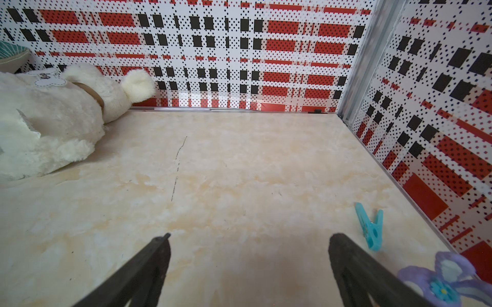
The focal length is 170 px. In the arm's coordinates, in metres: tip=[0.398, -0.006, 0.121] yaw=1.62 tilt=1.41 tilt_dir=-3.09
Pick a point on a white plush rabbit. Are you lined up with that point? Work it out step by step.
White plush rabbit: pixel (53, 114)
Spot straight below the gripper: below the picture
Error right in the picture ≈ -0.269 m
Error up in the picture ≈ 0.165 m
Picture right, in the arm's axes = (cos(yaw), sin(yaw)) = (cos(1.62), sin(1.62)) = (-0.049, 0.999)
Picture up, in the arm's axes = (-sin(yaw), cos(yaw)) = (-0.999, -0.049)
Move = error right · picture right + error up · picture up = -0.269 · (-0.049, 0.999) + 0.165 · (-0.999, -0.049) = (-0.152, -0.277) m
New position = tip + move = (0.398, -0.006) + (-0.152, -0.277) = (0.246, -0.283) m
Distance to move = √((-0.152)² + (-0.277)²) = 0.316 m
Lined up (within 0.02 m)? 0.316 ≥ 0.02, so no
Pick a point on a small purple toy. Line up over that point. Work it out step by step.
Small purple toy: pixel (442, 279)
Spot straight below the gripper: below the picture
Error right in the picture ≈ 0.150 m
Error up in the picture ≈ 0.010 m
Picture right, in the arm's axes = (cos(yaw), sin(yaw)) = (cos(1.62), sin(1.62)) = (-0.049, 0.999)
Picture up, in the arm's axes = (-sin(yaw), cos(yaw)) = (-0.999, -0.049)
Move = error right · picture right + error up · picture up = 0.150 · (-0.049, 0.999) + 0.010 · (-0.999, -0.049) = (-0.017, 0.149) m
New position = tip + move = (0.398, -0.006) + (-0.017, 0.149) = (0.381, 0.143) m
Distance to move = √((-0.017)² + 0.149²) = 0.150 m
Lined up already (within 0.02 m)? 0.150 ≥ 0.02, so no
